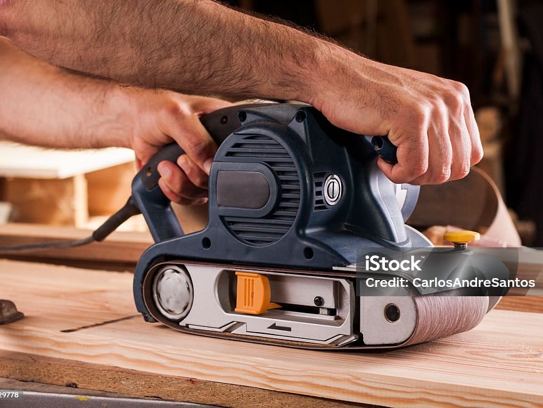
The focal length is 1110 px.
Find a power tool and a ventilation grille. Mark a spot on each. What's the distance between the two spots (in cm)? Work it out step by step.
Power tool: at (290, 238), depth ≈ 80.7 cm
Ventilation grille: at (287, 194), depth ≈ 81.1 cm
Gap across the image ≈ 3.2 cm
Depth gap = 81.1 - 80.7 = 0.4 cm
Total distance = √(gap across the image² + depth gap²) = √(3.2² + 0.4²) = 3.2 cm
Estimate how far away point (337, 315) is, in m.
0.804
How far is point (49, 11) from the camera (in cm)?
84.4
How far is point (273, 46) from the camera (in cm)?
82.9
